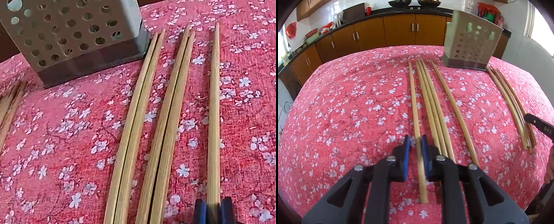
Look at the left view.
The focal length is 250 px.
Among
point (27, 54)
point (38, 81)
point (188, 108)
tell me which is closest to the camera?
point (188, 108)

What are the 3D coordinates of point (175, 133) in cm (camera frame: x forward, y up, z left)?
(16.5, -1.4, -2.4)

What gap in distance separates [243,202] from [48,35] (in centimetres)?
22.4

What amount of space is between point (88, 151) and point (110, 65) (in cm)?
10.4

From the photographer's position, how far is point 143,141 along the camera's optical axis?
171mm

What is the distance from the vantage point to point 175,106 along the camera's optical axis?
18.1 cm

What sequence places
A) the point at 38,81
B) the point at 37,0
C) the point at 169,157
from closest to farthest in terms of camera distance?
1. the point at 169,157
2. the point at 37,0
3. the point at 38,81

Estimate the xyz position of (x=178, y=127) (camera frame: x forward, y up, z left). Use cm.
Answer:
(16.8, -1.1, -2.7)

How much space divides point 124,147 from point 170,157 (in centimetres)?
3.4

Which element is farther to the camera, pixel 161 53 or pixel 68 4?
pixel 161 53

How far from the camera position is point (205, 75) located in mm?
196

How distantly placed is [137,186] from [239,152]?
0.06 m

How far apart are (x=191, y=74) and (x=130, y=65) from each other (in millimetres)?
70

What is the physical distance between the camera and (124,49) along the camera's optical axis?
246 millimetres

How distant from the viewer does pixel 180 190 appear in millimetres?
136

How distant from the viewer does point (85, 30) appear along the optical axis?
0.760 ft

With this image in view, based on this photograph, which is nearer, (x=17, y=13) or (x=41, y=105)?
(x=17, y=13)

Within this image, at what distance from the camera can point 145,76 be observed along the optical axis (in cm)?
21.6

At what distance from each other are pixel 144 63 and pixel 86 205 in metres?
0.13

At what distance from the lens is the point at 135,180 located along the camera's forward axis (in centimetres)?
15.2

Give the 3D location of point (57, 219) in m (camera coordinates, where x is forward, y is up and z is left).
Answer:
(0.153, -0.068, 0.057)

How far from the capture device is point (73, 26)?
229 mm

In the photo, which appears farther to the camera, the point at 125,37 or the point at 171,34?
the point at 171,34
